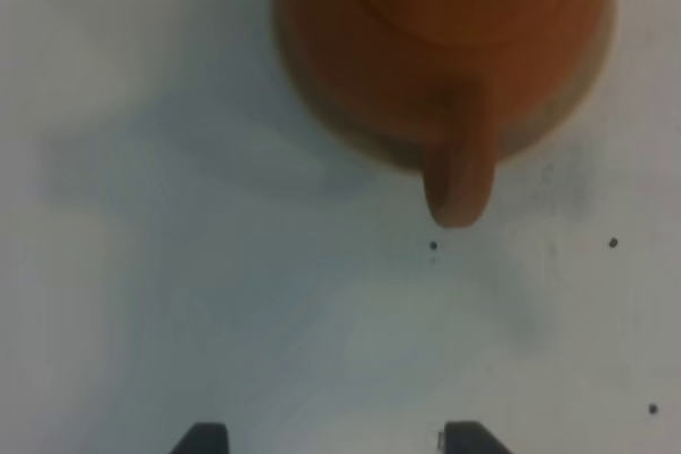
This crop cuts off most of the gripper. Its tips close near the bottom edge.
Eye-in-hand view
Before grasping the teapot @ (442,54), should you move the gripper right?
Yes
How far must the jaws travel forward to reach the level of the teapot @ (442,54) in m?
0.084m
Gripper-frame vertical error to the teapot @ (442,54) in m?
0.058m up
